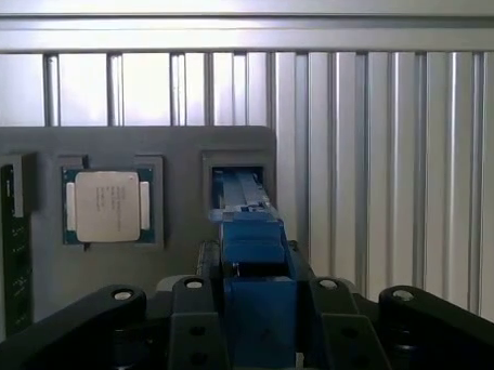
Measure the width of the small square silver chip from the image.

About 3.7 cm

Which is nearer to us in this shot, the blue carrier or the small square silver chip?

The blue carrier

